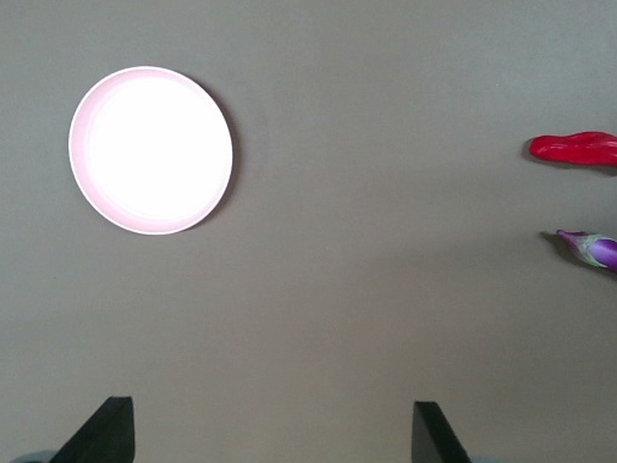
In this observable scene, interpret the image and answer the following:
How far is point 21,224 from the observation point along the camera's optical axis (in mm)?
608

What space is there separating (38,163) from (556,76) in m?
0.64

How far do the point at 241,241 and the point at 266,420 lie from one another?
0.849 ft

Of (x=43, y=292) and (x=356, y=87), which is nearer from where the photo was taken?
(x=356, y=87)

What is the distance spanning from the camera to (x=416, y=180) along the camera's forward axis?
591 mm

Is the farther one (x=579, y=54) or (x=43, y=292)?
(x=43, y=292)

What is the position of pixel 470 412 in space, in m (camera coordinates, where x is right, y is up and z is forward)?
(0.225, -0.250, 0.645)

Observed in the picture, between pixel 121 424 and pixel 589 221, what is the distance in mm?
619

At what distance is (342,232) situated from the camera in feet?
1.98

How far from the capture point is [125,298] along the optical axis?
2.049 feet

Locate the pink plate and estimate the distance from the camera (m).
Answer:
(152, 150), 0.581 m

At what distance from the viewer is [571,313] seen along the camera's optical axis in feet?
2.03

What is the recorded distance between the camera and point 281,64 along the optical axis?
0.57 metres

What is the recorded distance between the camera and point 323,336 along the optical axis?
0.63m

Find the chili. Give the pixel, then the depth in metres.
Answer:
(590,150), 0.549 metres

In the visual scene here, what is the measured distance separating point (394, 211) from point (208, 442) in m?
0.42

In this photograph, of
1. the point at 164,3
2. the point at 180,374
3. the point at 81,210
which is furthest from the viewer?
the point at 180,374

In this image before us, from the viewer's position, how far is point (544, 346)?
627mm

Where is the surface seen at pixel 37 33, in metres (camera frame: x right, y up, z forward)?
(-0.324, 0.236, 0.567)
